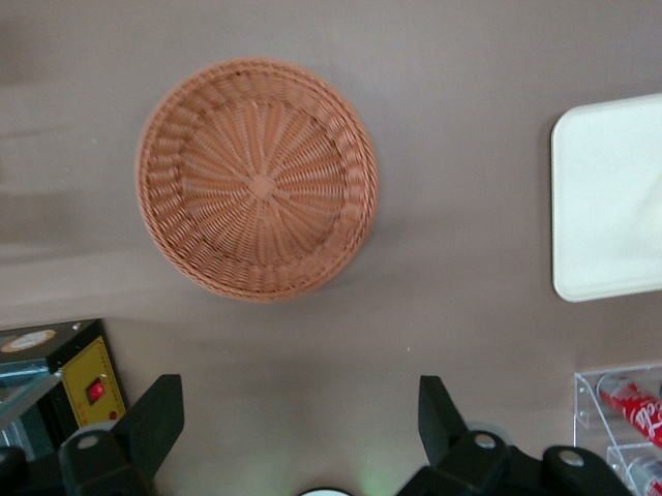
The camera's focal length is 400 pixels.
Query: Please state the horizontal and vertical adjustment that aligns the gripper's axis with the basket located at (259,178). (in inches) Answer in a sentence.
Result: Centering the claw on the basket located at (259,178) means moving it 3.3 inches left and 3.5 inches up.
